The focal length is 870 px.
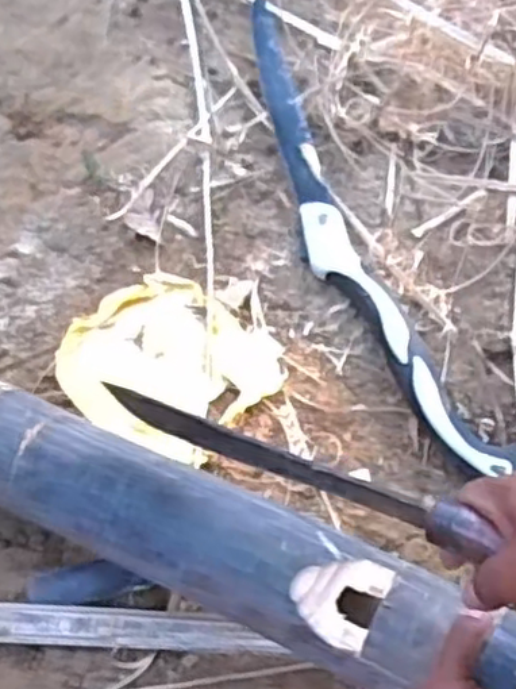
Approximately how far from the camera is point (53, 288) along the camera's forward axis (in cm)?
84.9

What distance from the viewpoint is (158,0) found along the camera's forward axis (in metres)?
1.015

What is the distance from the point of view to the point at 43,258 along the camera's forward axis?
2.848 feet

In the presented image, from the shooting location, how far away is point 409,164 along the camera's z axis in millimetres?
872

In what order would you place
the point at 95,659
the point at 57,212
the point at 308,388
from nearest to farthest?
the point at 95,659, the point at 308,388, the point at 57,212

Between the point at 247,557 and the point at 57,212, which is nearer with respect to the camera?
the point at 247,557

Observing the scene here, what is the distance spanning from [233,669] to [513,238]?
475mm

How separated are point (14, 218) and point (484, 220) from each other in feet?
1.513

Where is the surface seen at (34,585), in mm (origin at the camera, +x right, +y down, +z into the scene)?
(-176, 190, 684)

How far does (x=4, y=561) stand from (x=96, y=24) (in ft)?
2.014

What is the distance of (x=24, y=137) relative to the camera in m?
0.929

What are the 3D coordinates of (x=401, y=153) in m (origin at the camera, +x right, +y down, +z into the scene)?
(0.144, -0.190, 0.876)

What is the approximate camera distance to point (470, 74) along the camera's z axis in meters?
0.874

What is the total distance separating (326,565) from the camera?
0.564 m

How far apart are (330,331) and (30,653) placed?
371 millimetres

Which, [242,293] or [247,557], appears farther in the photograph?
[242,293]

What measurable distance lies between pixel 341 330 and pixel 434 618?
323 mm

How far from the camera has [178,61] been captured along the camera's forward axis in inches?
37.97

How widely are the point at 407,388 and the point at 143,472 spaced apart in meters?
0.255

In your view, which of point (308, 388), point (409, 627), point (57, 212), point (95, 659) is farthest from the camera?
point (57, 212)

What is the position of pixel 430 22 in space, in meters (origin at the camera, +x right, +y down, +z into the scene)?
(0.180, -0.335, 0.922)

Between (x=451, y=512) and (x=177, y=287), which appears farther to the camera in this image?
(x=177, y=287)

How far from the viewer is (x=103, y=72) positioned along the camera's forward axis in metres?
0.964
